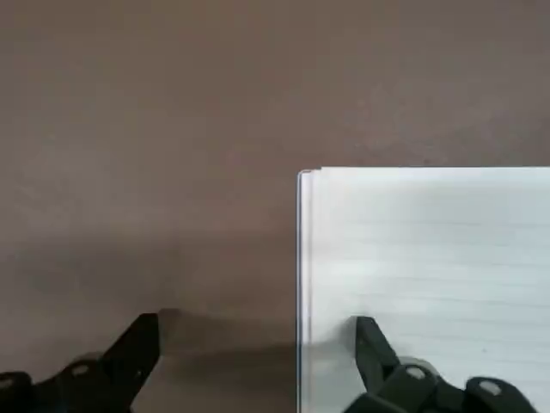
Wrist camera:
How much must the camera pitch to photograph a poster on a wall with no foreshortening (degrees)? 88
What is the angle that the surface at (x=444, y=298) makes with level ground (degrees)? 1
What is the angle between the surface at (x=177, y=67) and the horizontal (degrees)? 0
